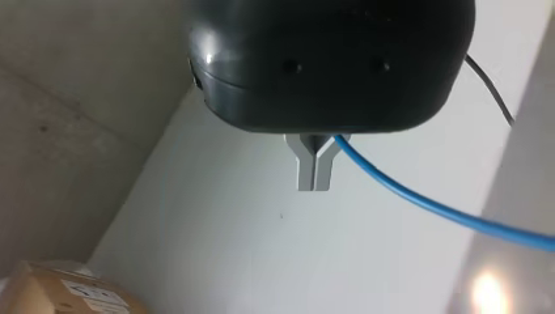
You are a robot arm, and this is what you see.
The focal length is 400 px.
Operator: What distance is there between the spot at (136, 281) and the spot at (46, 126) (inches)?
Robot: They're about 34.0 in apart.
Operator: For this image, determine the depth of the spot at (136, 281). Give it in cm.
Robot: That's 170.5 cm.
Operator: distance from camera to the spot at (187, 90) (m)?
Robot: Roughly 2.387 m from the viewpoint.
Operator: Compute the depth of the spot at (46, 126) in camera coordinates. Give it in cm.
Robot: Roughly 188.6 cm.
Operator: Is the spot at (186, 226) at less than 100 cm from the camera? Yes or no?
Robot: No
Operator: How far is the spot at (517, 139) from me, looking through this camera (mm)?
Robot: Close to 268 mm.
